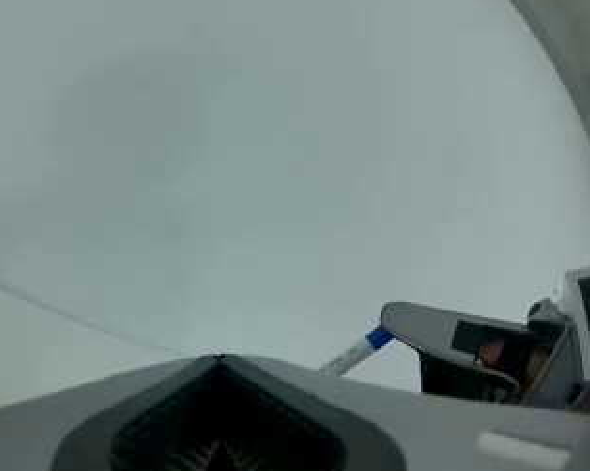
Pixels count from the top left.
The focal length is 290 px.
**Who is nearer to the camera, the pen at (352, 352) or the spot at (172, 298)? Reply in plain English.**
The pen at (352, 352) is closer to the camera.

**The spot at (193, 348) and the spot at (417, 45): which is further from the camera? Reply in plain English.**
It's the spot at (417, 45).

**please estimate depth for the spot at (179, 4)
Reply in plain English.**
That's 0.471 m.

**What distance separates the spot at (179, 4) from the spot at (419, 56)? Reply in plain English.**
Around 0.678 m.

